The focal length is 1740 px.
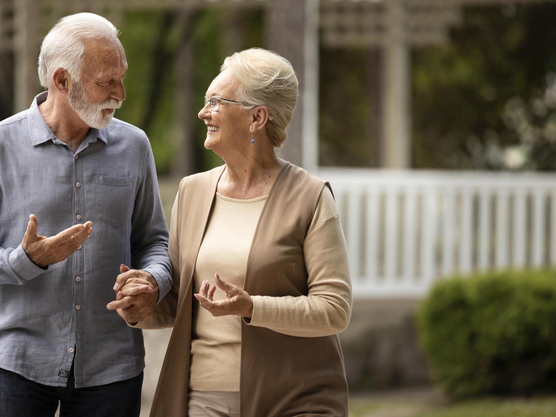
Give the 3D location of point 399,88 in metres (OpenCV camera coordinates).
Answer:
(1.25, -1.24, 17.95)

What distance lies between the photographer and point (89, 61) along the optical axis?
5.34m

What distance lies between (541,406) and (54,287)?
8961 mm

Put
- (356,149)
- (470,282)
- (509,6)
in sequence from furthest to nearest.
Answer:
(356,149) > (509,6) > (470,282)

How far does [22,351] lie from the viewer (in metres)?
5.28

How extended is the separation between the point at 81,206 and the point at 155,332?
33.2ft

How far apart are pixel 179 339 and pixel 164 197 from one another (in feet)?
46.2

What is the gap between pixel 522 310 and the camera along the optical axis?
1471 cm

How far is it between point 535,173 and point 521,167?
0.73 metres

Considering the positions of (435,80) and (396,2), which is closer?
(396,2)

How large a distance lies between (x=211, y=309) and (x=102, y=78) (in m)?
0.93

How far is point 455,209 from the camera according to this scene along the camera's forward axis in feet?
57.7

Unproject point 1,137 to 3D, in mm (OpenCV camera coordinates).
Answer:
(-853, -220, 5366)

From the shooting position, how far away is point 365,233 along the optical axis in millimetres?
18329

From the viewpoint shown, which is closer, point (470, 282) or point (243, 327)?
point (243, 327)

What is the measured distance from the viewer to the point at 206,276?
5390mm

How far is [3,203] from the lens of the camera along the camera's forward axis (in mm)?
5343

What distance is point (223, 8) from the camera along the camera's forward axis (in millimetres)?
26327

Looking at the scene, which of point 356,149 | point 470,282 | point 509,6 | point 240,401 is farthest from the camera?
point 356,149

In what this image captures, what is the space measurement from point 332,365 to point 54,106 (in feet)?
3.96

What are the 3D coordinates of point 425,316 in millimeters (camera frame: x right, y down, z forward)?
(1307, 956, 15471)

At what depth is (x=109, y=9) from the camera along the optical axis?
704 inches
